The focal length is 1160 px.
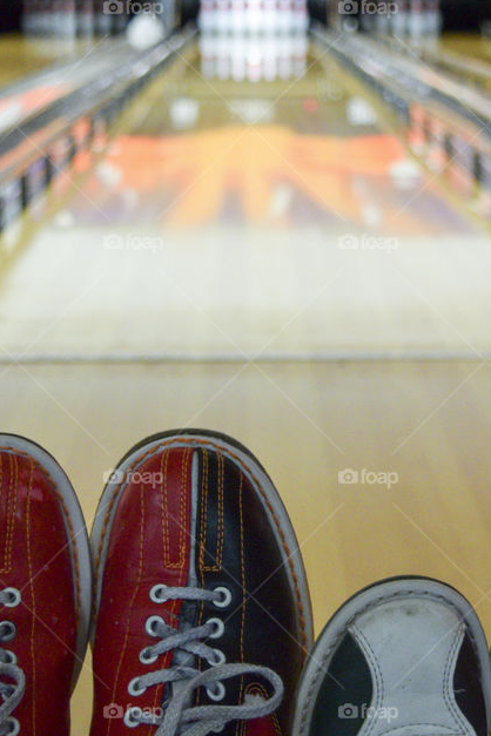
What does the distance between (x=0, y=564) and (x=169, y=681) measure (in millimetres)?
167

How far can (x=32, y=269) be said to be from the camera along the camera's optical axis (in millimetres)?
2403

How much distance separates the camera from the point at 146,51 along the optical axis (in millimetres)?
6141

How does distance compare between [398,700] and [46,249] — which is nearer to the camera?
[398,700]

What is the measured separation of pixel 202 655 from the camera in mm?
823

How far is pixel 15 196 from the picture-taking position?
3052mm

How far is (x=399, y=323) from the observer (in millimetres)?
1989

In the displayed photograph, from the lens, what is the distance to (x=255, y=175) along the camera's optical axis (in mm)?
3335

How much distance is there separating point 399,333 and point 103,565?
3.59 ft

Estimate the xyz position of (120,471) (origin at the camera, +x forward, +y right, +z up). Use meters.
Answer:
(0.95, -0.10, -0.09)

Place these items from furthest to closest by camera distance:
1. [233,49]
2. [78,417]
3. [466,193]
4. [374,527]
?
[233,49]
[466,193]
[78,417]
[374,527]

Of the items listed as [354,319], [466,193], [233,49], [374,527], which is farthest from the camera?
[233,49]

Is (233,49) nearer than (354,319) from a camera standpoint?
No

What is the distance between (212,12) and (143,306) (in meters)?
5.48

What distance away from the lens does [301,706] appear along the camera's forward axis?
2.65 ft

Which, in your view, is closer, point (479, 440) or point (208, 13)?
point (479, 440)

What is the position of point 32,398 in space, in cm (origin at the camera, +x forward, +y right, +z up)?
(156, -29, -4)

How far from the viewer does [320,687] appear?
812 millimetres

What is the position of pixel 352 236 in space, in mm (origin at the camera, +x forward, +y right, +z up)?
(2629, 244, 298)

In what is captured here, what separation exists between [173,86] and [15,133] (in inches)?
66.1

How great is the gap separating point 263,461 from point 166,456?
424 mm

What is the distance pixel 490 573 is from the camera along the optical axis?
1.12 meters

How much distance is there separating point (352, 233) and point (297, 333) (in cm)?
79
